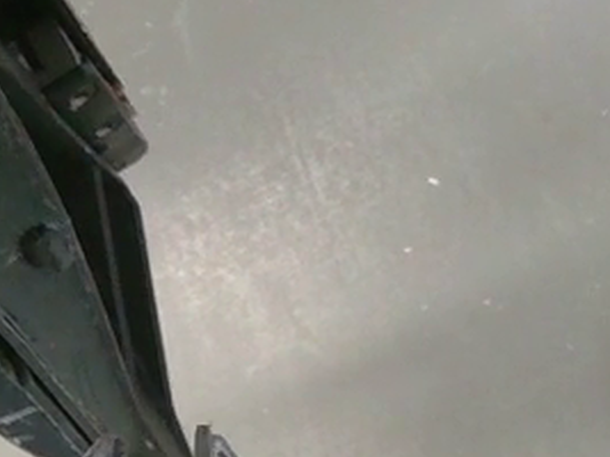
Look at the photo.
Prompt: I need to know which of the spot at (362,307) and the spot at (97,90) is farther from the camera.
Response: spot at (362,307)

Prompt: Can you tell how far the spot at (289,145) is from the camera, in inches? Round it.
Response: 18

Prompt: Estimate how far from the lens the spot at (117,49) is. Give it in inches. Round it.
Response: 20

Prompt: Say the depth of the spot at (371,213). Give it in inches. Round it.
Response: 17

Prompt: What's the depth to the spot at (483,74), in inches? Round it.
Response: 18

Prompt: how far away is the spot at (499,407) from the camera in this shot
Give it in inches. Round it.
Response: 16

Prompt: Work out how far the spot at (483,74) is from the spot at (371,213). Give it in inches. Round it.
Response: 3

